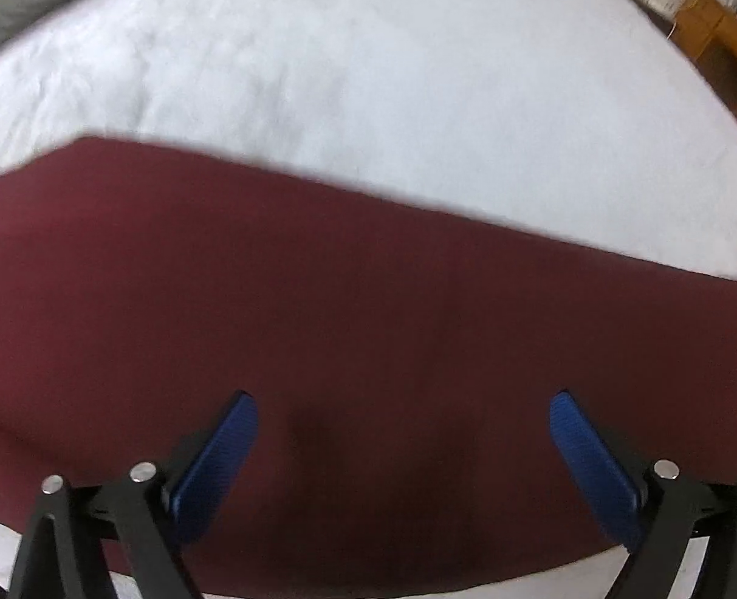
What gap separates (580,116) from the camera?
281 millimetres

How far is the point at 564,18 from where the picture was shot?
42.5 cm

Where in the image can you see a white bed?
[381, 74]

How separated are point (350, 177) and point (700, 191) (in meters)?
0.36

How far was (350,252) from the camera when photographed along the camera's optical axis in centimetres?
17.9

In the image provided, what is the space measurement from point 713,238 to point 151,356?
1.416 feet

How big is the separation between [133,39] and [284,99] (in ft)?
0.75

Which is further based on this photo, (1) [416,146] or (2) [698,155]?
(2) [698,155]

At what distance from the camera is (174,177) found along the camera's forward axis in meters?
0.18

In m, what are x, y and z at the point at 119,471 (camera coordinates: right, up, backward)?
(-0.106, -0.072, -0.119)

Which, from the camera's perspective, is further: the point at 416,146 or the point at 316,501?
the point at 416,146

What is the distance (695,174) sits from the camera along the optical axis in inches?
10.87

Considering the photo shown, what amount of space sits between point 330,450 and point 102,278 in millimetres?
137

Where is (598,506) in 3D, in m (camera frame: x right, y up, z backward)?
(0.055, -0.052, -0.069)

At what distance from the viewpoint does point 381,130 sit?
0.23m

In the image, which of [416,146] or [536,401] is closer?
[536,401]

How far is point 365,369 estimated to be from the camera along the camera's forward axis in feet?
0.52

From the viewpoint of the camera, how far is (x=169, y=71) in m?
0.24
